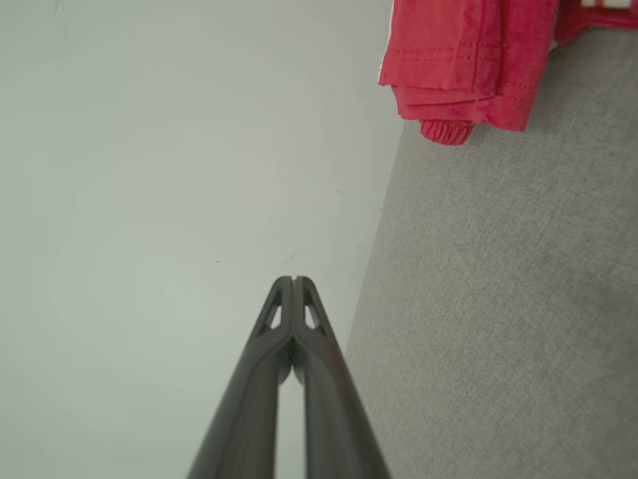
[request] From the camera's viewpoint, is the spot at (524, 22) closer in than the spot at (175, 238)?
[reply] yes
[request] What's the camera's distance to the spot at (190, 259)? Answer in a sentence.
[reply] Along the camera's viewing axis, the spot at (190, 259) is 387 mm out.
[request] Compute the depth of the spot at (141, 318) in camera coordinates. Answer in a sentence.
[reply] The spot at (141, 318) sits 412 mm from the camera.
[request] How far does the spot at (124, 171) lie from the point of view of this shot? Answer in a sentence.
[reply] Looking through the camera, the spot at (124, 171) is about 353 mm away.
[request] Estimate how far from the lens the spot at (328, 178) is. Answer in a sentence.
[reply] The camera depth at the spot at (328, 178) is 360 mm.
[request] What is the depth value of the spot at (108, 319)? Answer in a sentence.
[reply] From where the picture was taken, the spot at (108, 319) is about 412 mm away.
